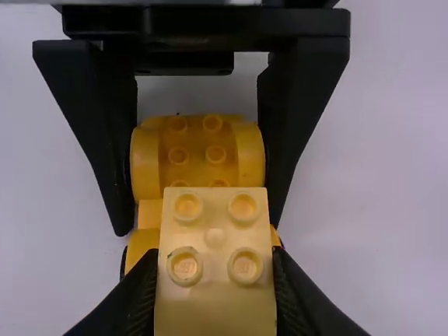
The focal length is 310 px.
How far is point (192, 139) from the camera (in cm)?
12.8
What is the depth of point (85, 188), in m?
0.148
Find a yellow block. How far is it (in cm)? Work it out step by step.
Position in the image: (215, 281)
Edge pixels: (159, 261), (271, 261)
Span in the image = 271 − 159 = 112 px
Physical span ≈ 3.1 cm
Distance from the camera = focal length × physical span / span in the image = 310 × 3.1 / 112 = 8.6 cm
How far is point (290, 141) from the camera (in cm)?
11.1
